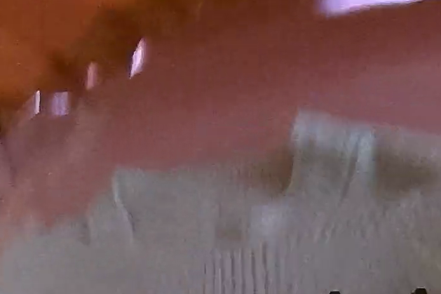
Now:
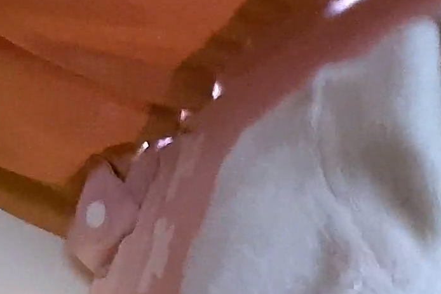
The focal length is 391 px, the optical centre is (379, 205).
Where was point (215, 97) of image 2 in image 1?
[135, 70]
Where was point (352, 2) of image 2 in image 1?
[360, 1]
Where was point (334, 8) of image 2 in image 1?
out of view
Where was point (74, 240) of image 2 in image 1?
out of view
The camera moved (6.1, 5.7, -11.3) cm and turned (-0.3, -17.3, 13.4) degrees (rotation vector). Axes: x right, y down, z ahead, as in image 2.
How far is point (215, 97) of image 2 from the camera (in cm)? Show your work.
Same point in image 1: (135, 70)
Lens distortion: too large to triangulate
Depth: about 53.8 cm
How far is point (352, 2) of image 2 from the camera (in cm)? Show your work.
Same point in image 1: (360, 1)
Lens distortion: too large to triangulate
Depth: about 39.0 cm
